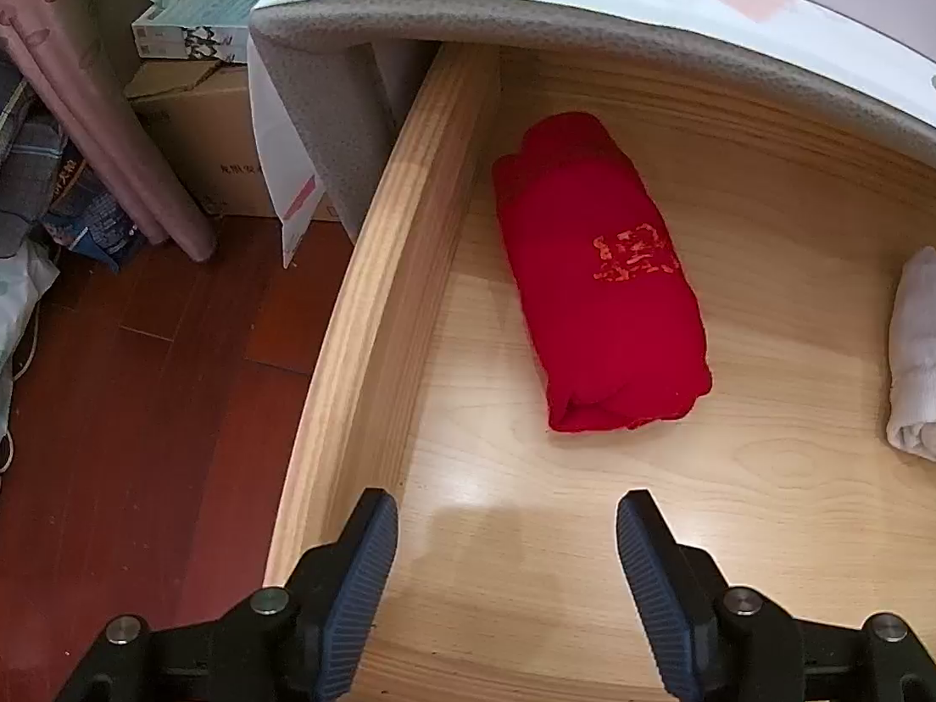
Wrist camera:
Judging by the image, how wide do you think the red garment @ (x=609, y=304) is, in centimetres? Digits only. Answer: 6.0
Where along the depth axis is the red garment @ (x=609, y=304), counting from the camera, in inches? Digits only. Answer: 6.9
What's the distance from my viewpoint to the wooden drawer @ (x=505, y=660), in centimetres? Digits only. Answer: 18.0
